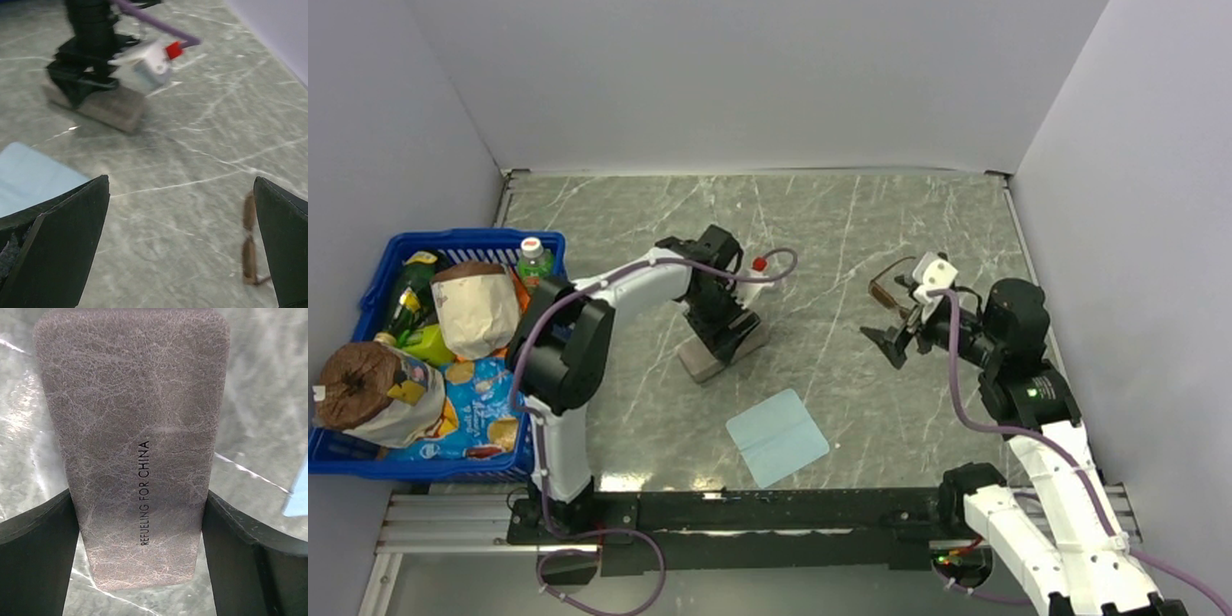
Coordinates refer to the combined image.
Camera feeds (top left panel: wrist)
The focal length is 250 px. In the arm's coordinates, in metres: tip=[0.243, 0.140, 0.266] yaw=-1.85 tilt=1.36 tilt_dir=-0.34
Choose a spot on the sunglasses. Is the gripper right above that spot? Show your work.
Sunglasses: pixel (249, 247)
Spot straight below the gripper: (142, 243)
Error right in the image ≈ 0.165 m
Error up in the image ≈ -0.003 m
Image right, in the arm's axes = (cos(yaw), sin(yaw)) = (cos(-1.85), sin(-1.85)) = (-0.276, -0.961)
Image up, in the arm's axes = (-sin(yaw), cos(yaw)) = (0.961, -0.276)
Move = error right × image right + error up × image up = 0.165 × (-0.276, -0.961) + (-0.003) × (0.961, -0.276) = (-0.048, -0.158) m
Target = tip + move = (0.243, 0.140) + (-0.048, -0.158) = (0.195, -0.018) m
Distance to move = √((-0.048)² + (-0.158)²) = 0.165 m
Lined up (within 0.02 m)? 0.165 ≥ 0.02, so no
